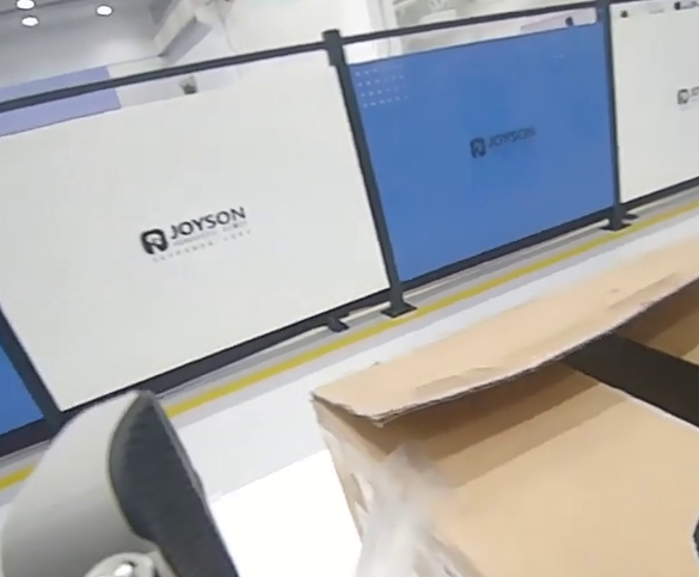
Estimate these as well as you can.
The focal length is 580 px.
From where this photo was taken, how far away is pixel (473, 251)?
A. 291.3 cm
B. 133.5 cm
A
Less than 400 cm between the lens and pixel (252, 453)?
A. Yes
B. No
A
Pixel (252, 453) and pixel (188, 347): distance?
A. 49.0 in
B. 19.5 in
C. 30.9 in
C
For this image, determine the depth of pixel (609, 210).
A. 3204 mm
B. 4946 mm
A
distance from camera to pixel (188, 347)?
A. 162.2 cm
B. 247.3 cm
B
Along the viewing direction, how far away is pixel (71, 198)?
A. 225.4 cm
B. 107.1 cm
A
